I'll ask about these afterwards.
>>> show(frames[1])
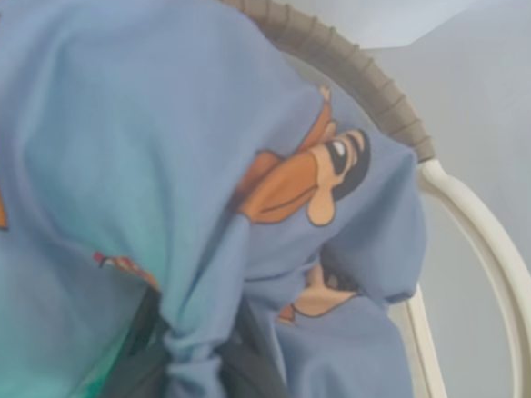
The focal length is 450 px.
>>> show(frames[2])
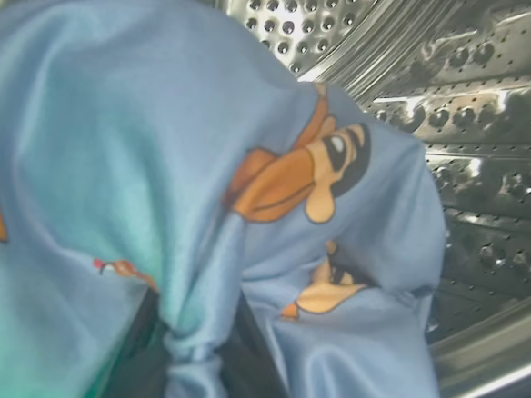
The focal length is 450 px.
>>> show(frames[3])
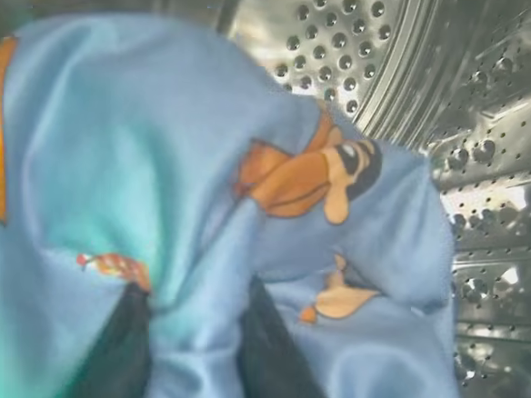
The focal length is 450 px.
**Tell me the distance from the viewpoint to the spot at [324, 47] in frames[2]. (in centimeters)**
The camera is separated from the spot at [324, 47] in frames[2] by 32 centimeters.

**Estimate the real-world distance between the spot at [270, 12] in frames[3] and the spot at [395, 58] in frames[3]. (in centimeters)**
The real-world distance between the spot at [270, 12] in frames[3] and the spot at [395, 58] in frames[3] is approximately 9 centimeters.

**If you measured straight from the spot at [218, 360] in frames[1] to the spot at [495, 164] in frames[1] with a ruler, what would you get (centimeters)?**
In the real scene, the spot at [218, 360] in frames[1] and the spot at [495, 164] in frames[1] are separated by 40 centimeters, point to point.

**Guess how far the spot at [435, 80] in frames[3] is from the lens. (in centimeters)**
In camera coordinates, the spot at [435, 80] in frames[3] has a depth of 28 centimeters.

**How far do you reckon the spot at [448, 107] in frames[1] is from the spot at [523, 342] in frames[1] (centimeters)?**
Taking depth into account, the spot at [448, 107] in frames[1] and the spot at [523, 342] in frames[1] are 31 centimeters apart.

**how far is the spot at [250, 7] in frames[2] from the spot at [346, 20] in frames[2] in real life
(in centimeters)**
The spot at [346, 20] in frames[2] and the spot at [250, 7] in frames[2] sit about 7 centimeters from each other.

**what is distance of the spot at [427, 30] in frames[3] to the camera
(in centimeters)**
Along the camera's viewing axis, the spot at [427, 30] in frames[3] is 28 centimeters out.

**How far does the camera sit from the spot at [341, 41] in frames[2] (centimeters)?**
The spot at [341, 41] in frames[2] has a depth from the camera of 32 centimeters.

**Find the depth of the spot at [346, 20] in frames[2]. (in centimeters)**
The distance from the camera to the spot at [346, 20] in frames[2] is 31 centimeters.

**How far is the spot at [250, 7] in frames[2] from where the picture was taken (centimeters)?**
Looking through the camera, the spot at [250, 7] in frames[2] is about 29 centimeters away.

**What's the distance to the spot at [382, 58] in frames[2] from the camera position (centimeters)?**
The spot at [382, 58] in frames[2] lies at roughly 32 centimeters from the camera.

